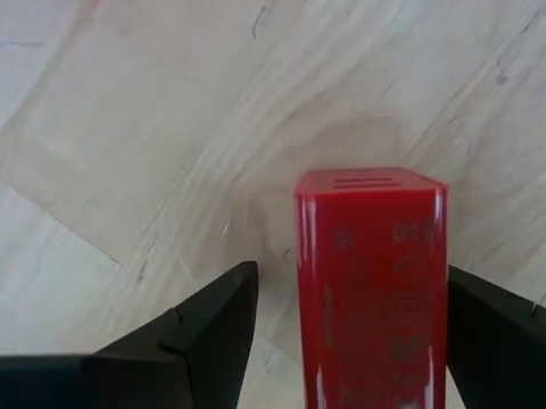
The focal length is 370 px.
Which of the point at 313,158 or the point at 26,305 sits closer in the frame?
the point at 313,158

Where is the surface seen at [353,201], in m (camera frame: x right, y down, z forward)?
(0.015, -0.001, 0.069)

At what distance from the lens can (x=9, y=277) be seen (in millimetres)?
124

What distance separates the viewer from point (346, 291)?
7.3 centimetres

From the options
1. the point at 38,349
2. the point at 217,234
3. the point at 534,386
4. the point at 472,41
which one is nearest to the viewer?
the point at 534,386

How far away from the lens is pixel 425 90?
0.087m

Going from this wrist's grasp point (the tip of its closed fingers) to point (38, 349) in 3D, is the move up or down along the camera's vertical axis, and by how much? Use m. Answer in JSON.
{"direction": "down", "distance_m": 0.029}

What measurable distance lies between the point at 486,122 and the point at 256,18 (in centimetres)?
6.1

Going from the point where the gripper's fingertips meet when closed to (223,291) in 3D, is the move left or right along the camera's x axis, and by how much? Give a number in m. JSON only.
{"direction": "left", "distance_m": 0.031}

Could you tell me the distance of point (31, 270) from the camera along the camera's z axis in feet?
0.400

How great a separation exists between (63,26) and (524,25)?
11.2 centimetres

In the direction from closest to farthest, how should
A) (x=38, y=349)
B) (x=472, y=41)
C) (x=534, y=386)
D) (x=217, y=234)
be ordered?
(x=534, y=386) < (x=472, y=41) < (x=217, y=234) < (x=38, y=349)

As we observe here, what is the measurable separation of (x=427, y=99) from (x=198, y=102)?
58 mm

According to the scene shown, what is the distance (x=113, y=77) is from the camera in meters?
0.099

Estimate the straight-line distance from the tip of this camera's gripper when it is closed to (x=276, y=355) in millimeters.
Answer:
34

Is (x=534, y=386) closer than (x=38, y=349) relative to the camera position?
Yes

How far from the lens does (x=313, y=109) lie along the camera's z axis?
93mm

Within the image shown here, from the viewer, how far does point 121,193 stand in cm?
10.9

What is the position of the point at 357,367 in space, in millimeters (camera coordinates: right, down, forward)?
(18, 34, 75)

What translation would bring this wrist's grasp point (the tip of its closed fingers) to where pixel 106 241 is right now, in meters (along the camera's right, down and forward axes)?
(-0.069, -0.009, 0.006)

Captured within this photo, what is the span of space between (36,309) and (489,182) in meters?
0.143

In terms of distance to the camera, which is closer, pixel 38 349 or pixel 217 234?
pixel 217 234

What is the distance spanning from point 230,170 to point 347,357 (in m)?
0.055

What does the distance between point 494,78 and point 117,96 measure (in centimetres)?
9.5

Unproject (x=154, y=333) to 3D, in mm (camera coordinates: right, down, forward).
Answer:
(-21, 23, 67)

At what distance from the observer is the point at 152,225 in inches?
4.33

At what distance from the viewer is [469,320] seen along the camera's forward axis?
7.8 centimetres
